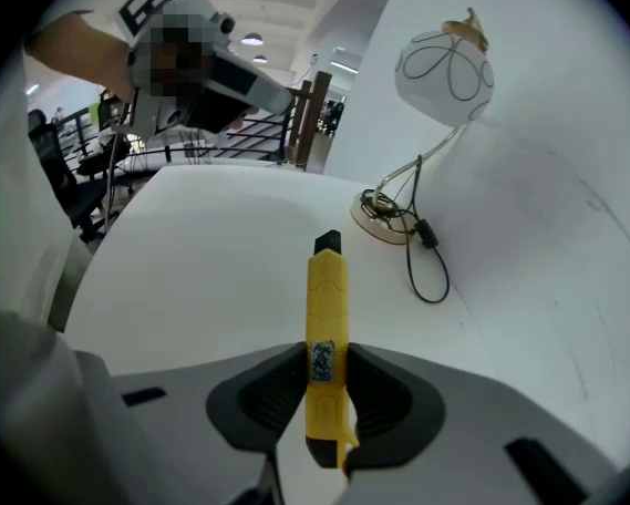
Depth reading at the spot at (x=205, y=309)? Measure in cm. Just the number. -> 15.4
Between the spot at (x=403, y=123) and the spot at (x=224, y=127), how far is it? Measure in cm. Just the number. -> 48.8
Which one is deeper in the image, the spot at (x=410, y=119) or the spot at (x=224, y=127)? -> spot at (x=410, y=119)
